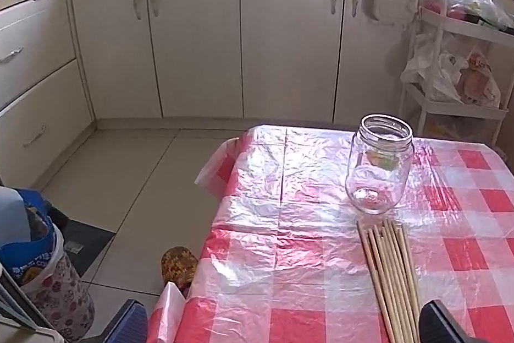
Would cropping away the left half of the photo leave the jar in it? yes
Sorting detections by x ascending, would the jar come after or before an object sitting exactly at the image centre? after
